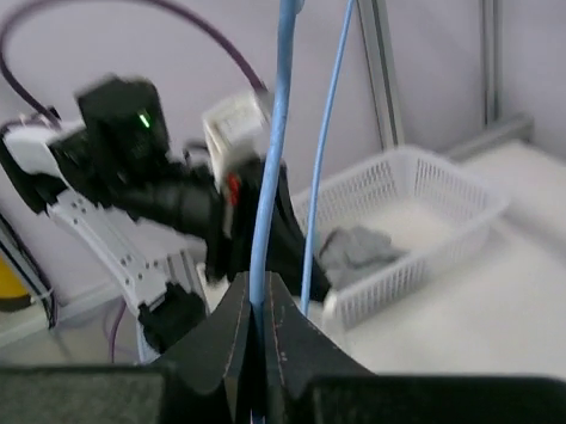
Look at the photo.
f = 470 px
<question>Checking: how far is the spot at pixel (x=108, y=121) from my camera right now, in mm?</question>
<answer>330 mm</answer>
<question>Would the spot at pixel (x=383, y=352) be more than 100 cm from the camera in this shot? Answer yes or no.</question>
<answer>No</answer>
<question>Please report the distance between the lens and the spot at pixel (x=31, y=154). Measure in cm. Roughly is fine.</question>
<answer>54 cm</answer>
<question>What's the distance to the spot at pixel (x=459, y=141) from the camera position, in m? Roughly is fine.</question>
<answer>1.06 m</answer>
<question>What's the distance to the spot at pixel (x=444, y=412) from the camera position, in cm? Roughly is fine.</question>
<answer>3 cm</answer>
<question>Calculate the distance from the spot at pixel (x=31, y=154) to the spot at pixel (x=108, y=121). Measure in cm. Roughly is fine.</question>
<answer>27 cm</answer>
